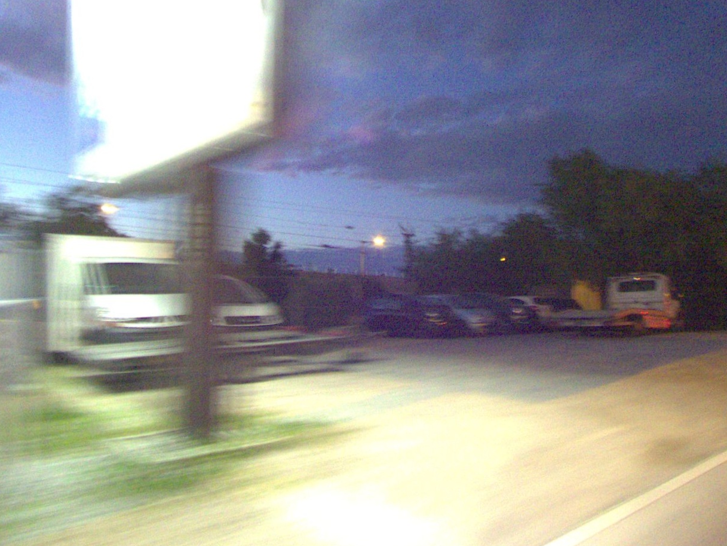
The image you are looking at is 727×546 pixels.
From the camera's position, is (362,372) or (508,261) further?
(508,261)

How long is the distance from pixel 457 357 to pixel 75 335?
7.66 metres

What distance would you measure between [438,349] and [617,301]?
12.2m

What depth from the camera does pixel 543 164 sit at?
94.2 feet

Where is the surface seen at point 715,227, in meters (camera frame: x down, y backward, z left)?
(-1.73, -24.23, -14.02)

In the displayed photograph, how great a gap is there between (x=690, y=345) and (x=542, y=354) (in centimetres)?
549

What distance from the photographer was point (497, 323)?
2078 centimetres

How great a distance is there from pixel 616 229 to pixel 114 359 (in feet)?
77.3

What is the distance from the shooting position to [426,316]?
19145mm

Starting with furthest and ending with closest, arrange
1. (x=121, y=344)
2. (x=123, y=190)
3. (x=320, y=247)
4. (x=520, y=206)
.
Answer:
1. (x=320, y=247)
2. (x=520, y=206)
3. (x=121, y=344)
4. (x=123, y=190)

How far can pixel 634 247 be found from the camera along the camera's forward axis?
2618 cm

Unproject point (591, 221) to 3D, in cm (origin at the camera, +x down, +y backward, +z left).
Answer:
(-217, -2660, -1005)

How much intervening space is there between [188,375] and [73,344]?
3.28 meters

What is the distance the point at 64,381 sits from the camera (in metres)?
8.92

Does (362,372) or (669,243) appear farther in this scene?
(669,243)

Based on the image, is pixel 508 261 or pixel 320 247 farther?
pixel 320 247

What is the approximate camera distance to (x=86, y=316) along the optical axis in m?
10.7

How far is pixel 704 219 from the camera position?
963 inches

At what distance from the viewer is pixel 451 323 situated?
63.5ft

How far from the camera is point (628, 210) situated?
24.3 meters

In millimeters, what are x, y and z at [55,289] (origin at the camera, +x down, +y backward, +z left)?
(307, -11421, 6043)

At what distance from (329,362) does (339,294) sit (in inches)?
408

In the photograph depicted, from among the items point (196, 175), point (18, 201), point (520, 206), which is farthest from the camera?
point (520, 206)
